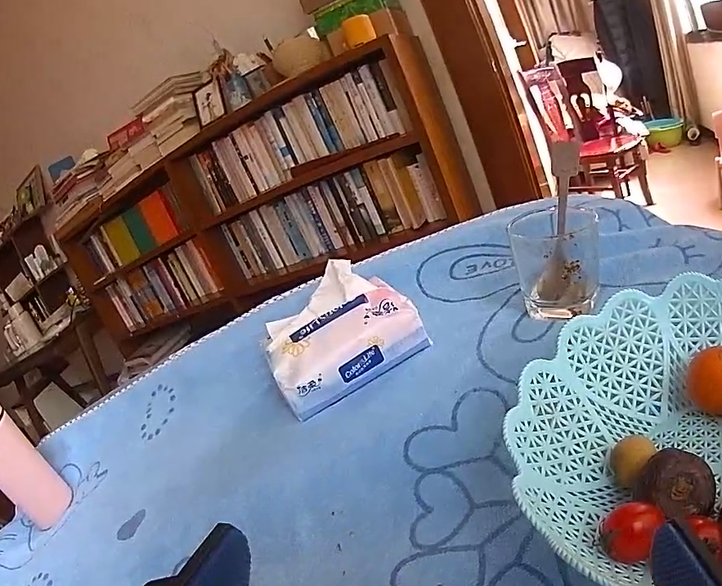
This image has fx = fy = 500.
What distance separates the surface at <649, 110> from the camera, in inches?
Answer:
150.0 inches
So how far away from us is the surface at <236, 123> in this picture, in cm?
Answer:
142.1 centimeters
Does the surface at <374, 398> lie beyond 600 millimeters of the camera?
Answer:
No
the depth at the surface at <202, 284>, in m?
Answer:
1.800 meters
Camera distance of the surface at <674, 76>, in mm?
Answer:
3508 millimeters
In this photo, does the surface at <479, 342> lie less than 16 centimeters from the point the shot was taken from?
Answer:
No
